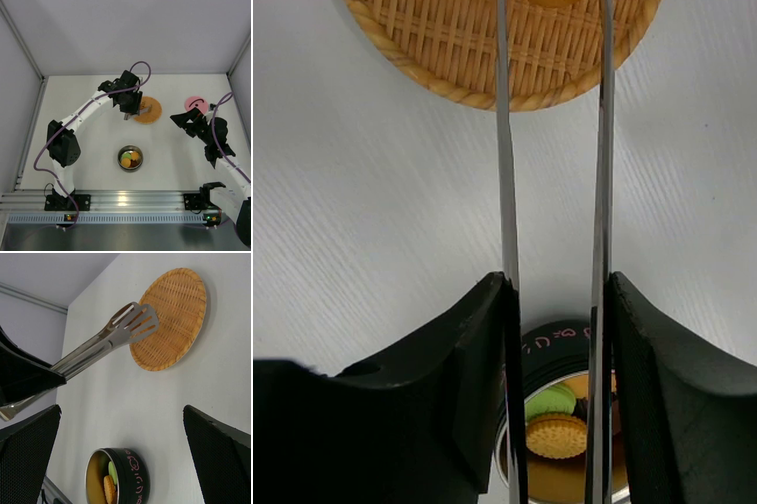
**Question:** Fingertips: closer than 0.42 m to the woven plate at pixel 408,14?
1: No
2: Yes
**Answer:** 2

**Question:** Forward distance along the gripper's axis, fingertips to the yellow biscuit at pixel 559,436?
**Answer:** 0.012 m.

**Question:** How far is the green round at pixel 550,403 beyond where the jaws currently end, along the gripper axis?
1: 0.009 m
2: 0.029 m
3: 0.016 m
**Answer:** 2

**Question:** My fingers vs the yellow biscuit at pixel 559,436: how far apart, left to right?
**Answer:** 0.004 m right.

